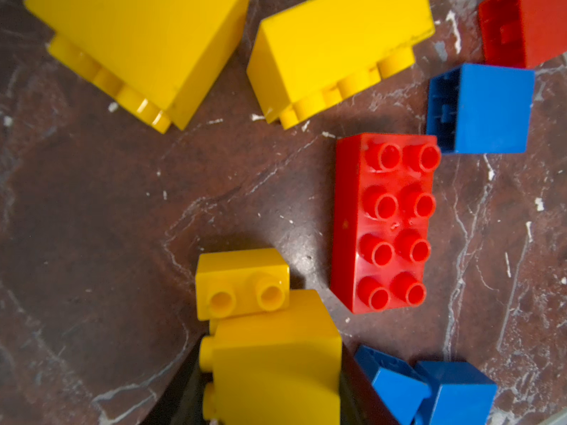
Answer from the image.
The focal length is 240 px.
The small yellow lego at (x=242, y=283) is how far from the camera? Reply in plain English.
From the lens, the small yellow lego at (x=242, y=283) is about 0.079 meters away.
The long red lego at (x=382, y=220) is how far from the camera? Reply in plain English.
From the lens, the long red lego at (x=382, y=220) is about 0.087 meters away.
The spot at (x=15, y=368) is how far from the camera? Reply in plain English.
From the lens, the spot at (x=15, y=368) is about 0.082 meters away.
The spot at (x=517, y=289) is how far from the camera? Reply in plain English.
From the lens, the spot at (x=517, y=289) is about 0.147 meters away.
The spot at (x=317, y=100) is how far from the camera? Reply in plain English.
From the lens, the spot at (x=317, y=100) is about 0.068 meters away.
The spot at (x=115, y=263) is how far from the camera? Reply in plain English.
From the lens, the spot at (x=115, y=263) is about 0.086 meters away.
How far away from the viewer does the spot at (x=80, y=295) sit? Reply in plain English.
From where the picture was taken, the spot at (x=80, y=295) is about 0.084 meters away.
